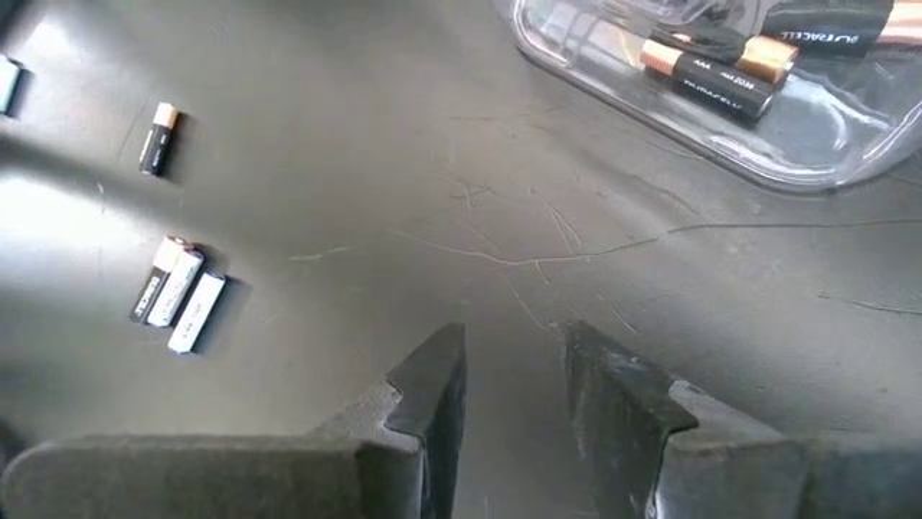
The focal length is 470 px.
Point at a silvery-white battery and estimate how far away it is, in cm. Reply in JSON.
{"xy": [203, 300], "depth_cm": 23.1}
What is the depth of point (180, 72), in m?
0.30
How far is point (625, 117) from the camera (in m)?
0.17
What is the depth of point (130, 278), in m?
0.27
